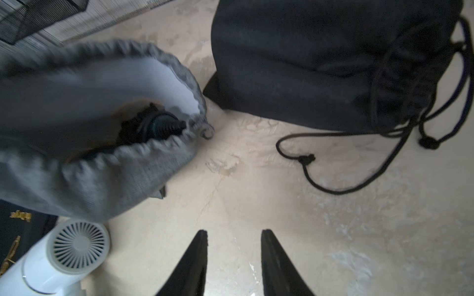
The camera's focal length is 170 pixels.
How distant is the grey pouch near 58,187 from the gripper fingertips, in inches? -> Estimated at 4.5in.
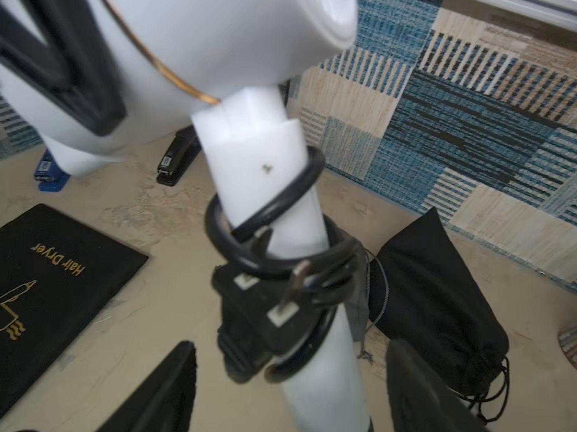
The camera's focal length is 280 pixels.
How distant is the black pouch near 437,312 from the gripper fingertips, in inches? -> Estimated at 14.8in.
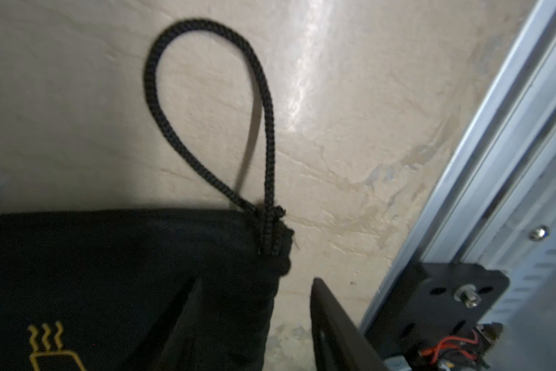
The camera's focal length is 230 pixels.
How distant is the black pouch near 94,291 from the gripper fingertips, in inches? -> Estimated at 2.5in.
